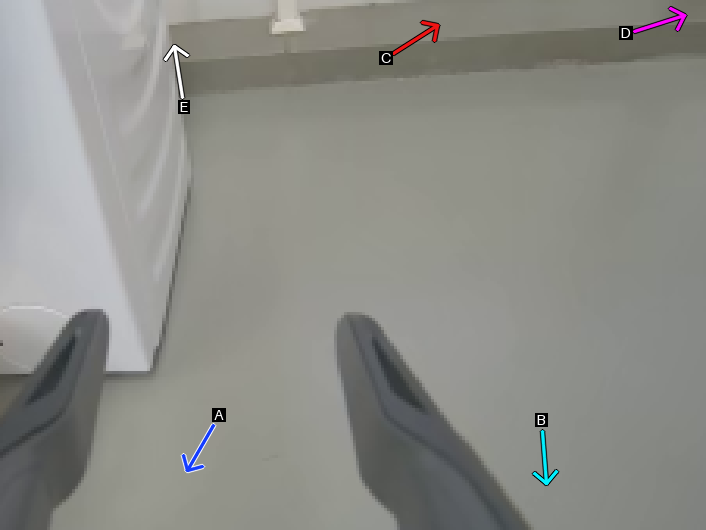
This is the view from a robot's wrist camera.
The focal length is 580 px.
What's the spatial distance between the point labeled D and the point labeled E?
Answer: Around 38.0 in
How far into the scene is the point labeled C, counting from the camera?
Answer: Around 47.9 in
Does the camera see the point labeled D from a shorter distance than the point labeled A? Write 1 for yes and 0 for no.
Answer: 0
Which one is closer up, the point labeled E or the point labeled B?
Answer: The point labeled B
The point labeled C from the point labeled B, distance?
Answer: Around 36.9 in
